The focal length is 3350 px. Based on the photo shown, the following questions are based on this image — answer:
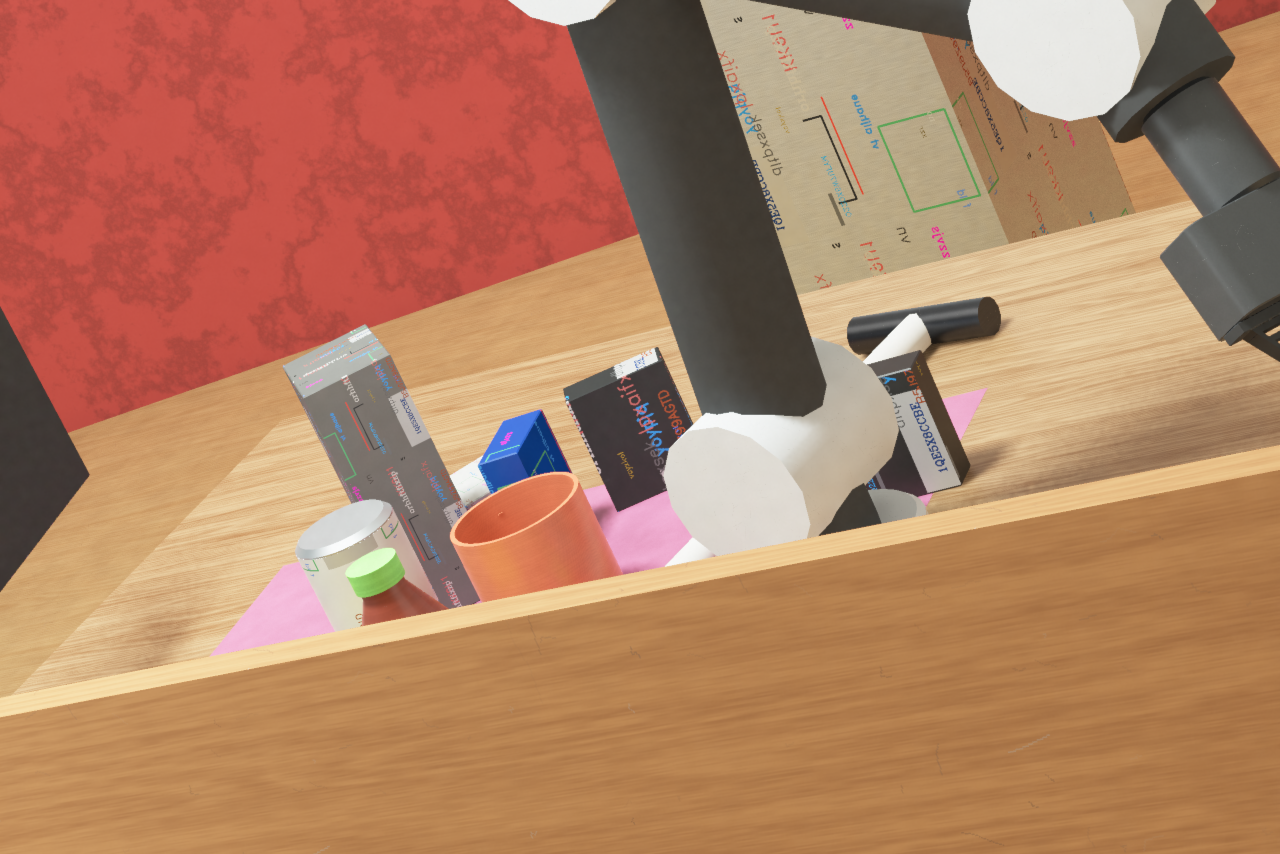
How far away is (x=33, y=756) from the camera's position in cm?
151.6

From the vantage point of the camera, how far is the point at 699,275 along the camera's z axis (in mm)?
1848

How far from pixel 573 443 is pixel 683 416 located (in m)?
0.194

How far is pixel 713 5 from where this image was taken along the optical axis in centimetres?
328.5

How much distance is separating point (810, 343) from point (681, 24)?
0.210 m

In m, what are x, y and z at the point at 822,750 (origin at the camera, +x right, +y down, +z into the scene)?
(0.073, 0.129, 1.332)

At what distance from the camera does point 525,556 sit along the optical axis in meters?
2.030

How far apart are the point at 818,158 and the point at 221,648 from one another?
118.5 centimetres

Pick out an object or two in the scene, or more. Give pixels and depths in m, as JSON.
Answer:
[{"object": "box", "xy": [630, 425], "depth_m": 2.215}]

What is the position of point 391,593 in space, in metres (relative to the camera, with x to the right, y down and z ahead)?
(-0.136, 0.091, 1.827)

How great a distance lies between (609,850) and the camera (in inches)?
55.28

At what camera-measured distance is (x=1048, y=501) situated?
4.085ft

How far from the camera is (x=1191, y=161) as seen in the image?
169.1cm

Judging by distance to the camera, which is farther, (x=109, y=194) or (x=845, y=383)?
(x=109, y=194)

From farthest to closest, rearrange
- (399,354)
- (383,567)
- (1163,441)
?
(399,354) → (1163,441) → (383,567)

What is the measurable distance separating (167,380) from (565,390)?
3493 millimetres

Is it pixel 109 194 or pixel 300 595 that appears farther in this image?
pixel 109 194

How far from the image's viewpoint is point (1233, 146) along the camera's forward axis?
1.685m
